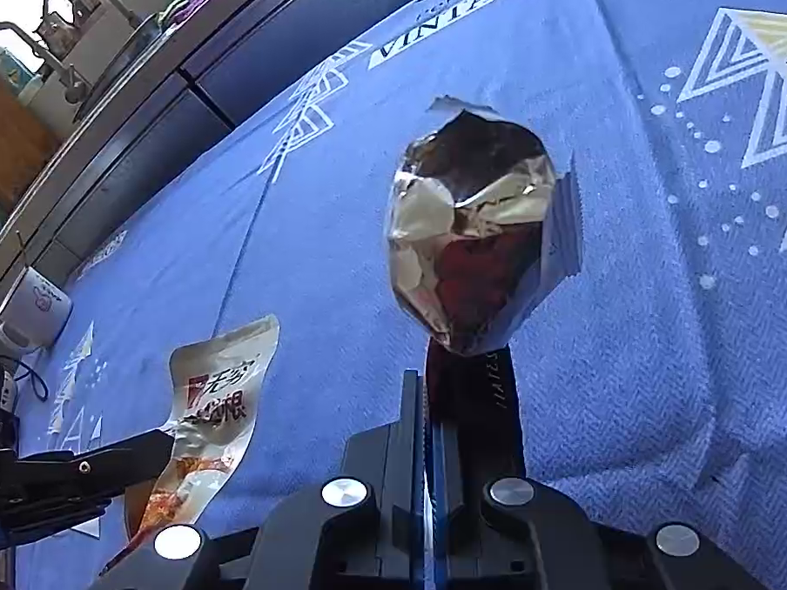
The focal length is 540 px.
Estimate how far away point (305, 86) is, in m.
0.501
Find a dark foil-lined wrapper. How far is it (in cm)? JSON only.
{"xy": [480, 217], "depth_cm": 8.2}
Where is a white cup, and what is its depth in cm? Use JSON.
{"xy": [36, 311], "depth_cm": 56.3}
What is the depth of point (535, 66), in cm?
27.1
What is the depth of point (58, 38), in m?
1.029
